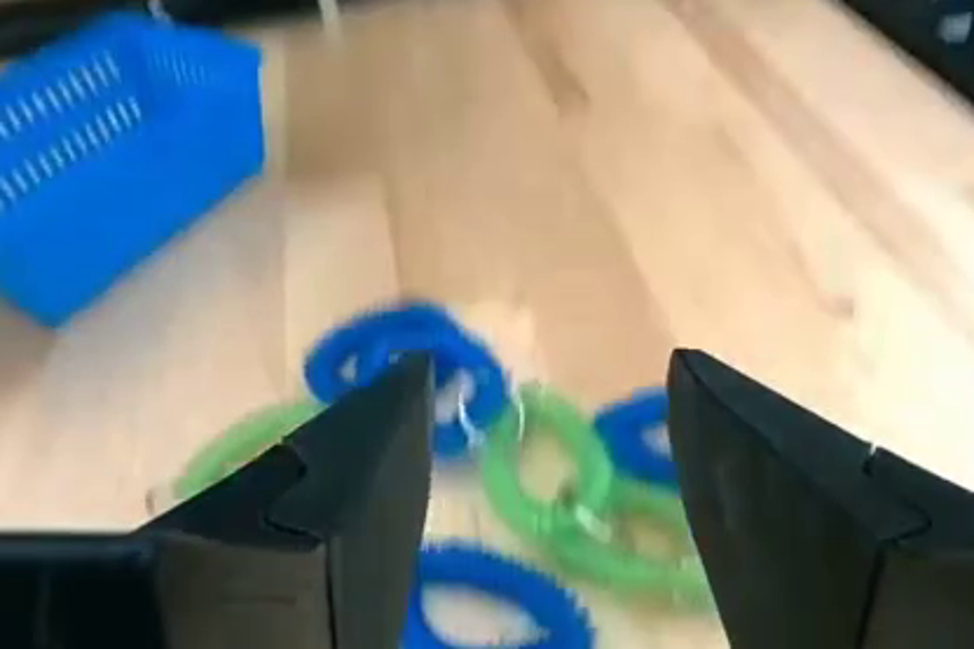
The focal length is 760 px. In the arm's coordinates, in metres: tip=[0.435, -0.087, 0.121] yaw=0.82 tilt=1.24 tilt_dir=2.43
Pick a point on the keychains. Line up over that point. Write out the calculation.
Keychains: at (509, 488)
Where the gripper would land: below the image
Offset right in the image ≈ -0.016 m
Offset up in the image ≈ 0.060 m
Image right, in the arm's axes = (cos(yaw), sin(yaw)) = (cos(0.82), sin(0.82)) = (0.682, 0.731)
Image up, in the arm's axes = (-sin(yaw), cos(yaw)) = (-0.731, 0.682)
Move = offset right × image right + offset up × image up = -0.016 × (0.682, 0.731) + 0.060 × (-0.731, 0.682) = (-0.055, 0.029) m
New position = tip + move = (0.435, -0.087) + (-0.055, 0.029) = (0.380, -0.058) m
Length of the move = √((-0.055)² + 0.029²) = 0.062 m
Lined up before the move (within 0.02 m)? 0.062 ≥ 0.02, so no
